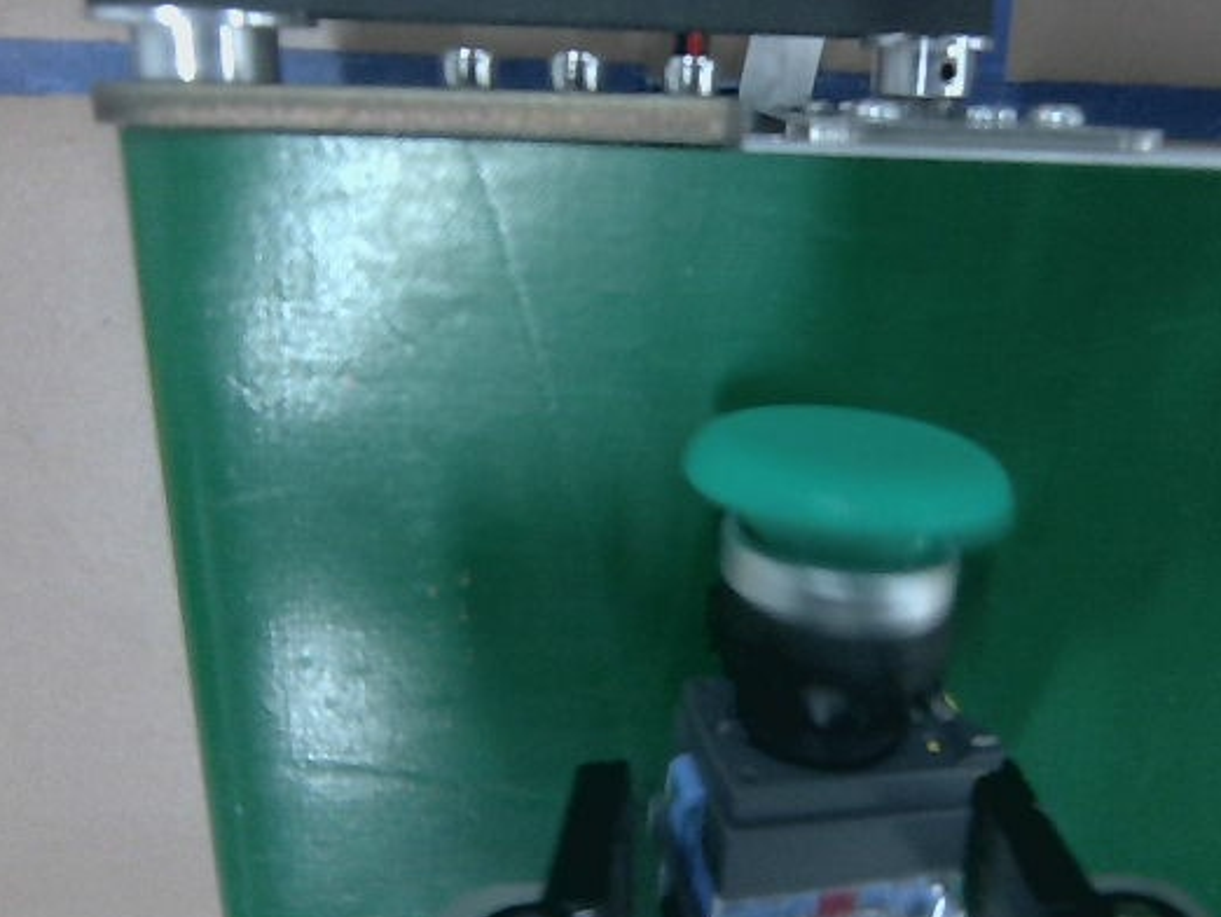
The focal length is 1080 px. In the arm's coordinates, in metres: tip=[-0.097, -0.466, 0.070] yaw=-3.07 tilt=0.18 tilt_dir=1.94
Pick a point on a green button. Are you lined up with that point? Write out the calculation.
Green button: at (838, 487)
Where the gripper would land: (792, 821)
Gap right in the picture: about 0.005 m
Gap up in the picture: about 0.056 m
Picture right, in the arm's axes = (cos(yaw), sin(yaw)) = (cos(-3.07), sin(-3.07)) = (-0.997, -0.072)
Picture up, in the arm's axes = (-sin(yaw), cos(yaw)) = (0.072, -0.997)
Move = gap right * picture right + gap up * picture up = 0.005 * (-0.997, -0.072) + 0.056 * (0.072, -0.997) = (-0.001, -0.056) m
Goal = tip + move = (-0.097, -0.466) + (-0.001, -0.056) = (-0.098, -0.522) m
Distance to move = sqrt((-0.001)^2 + (-0.056)^2) = 0.056 m
Lined up (within 0.02 m)? 0.056 >= 0.02, so no
